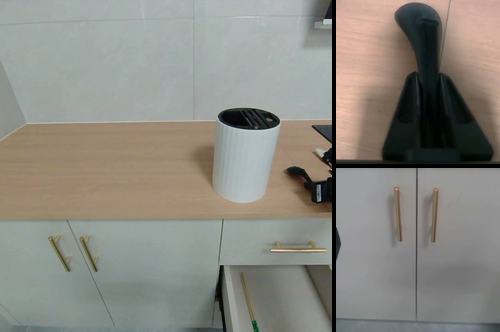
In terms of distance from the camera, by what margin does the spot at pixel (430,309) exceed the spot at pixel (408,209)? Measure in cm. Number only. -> 30.8
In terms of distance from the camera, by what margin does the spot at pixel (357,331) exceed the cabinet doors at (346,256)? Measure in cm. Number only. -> 30.7
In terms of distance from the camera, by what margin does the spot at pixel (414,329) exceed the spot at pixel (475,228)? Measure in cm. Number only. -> 38.6
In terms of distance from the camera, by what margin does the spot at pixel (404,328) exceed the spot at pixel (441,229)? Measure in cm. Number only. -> 38.7
